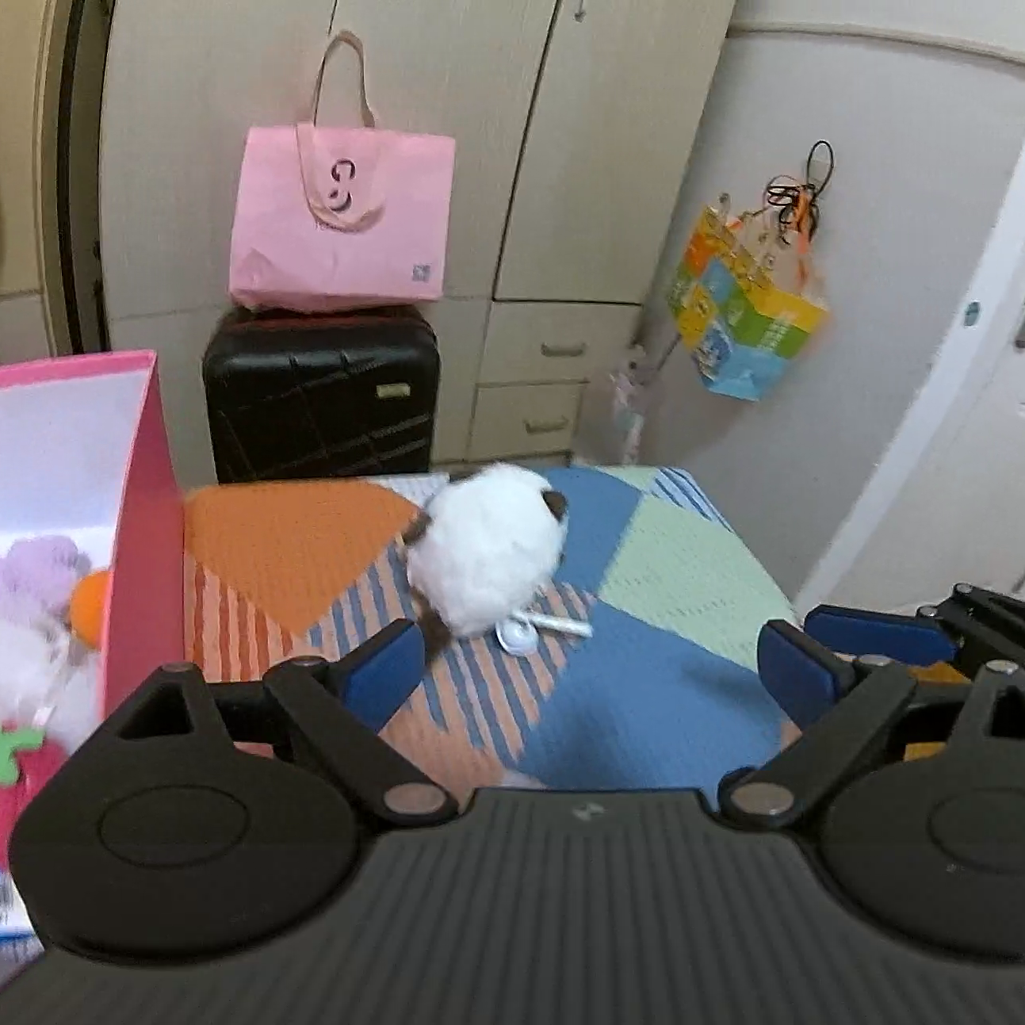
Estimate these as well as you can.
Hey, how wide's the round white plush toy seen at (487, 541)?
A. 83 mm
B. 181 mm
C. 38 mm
A
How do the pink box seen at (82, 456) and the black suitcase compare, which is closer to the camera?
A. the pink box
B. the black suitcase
A
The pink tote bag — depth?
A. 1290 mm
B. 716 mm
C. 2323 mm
B
